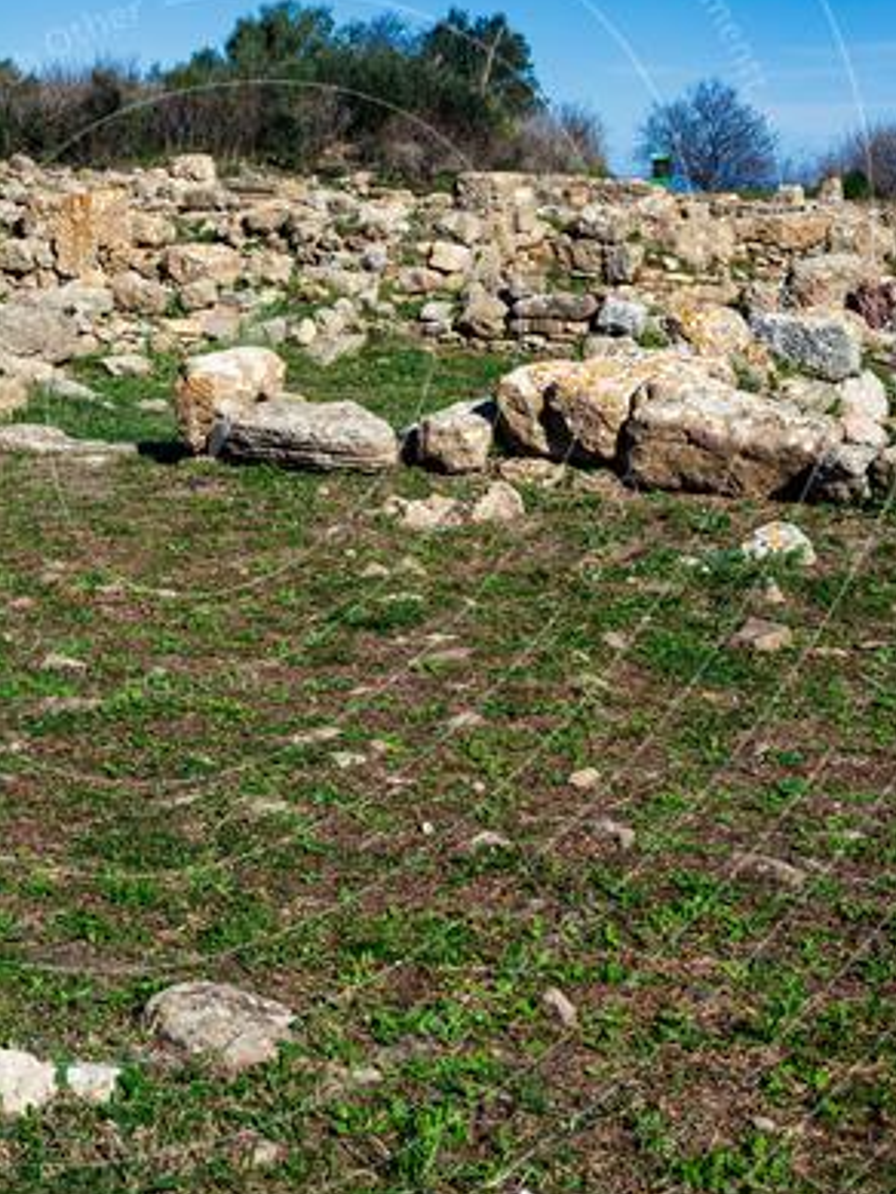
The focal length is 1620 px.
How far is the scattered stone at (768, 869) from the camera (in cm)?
662.5
